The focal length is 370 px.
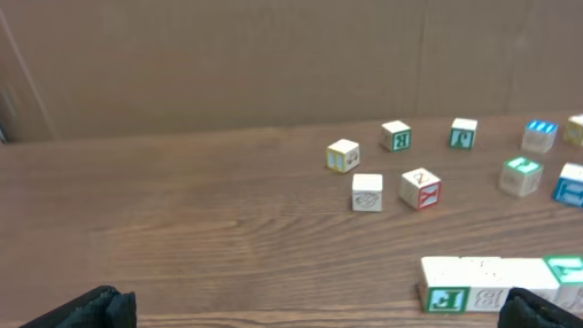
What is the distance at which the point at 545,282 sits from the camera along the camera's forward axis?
25.6 centimetres

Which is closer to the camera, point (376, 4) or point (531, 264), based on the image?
point (531, 264)

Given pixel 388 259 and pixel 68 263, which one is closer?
pixel 388 259

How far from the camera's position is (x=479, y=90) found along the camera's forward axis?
58.3cm

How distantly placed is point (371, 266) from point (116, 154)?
44.2 centimetres

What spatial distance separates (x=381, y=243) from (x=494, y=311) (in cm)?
11.0

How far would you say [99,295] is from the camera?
0.289ft

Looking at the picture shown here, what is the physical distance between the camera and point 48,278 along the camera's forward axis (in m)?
0.351

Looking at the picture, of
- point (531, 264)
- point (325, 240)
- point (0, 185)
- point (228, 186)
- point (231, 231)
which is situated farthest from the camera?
point (0, 185)

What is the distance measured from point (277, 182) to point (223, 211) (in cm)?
8.0

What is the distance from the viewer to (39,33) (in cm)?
59.7

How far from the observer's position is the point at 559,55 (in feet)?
1.811

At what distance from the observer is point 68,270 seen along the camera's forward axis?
358 mm

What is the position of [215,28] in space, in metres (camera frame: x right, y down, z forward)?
(-0.114, -0.204, 0.571)

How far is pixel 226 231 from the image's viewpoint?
1.277 feet

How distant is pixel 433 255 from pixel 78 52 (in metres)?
0.601

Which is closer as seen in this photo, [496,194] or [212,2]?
[496,194]

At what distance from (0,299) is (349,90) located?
50.2 centimetres

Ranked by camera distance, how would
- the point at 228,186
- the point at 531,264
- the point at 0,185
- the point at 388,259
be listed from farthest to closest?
the point at 0,185 → the point at 228,186 → the point at 388,259 → the point at 531,264

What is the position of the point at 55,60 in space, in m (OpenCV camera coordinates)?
(-0.381, -0.168, 0.616)

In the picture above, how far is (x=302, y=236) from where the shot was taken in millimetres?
370

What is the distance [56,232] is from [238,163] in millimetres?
227

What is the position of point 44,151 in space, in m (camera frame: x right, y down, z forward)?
(-0.406, -0.019, 0.621)
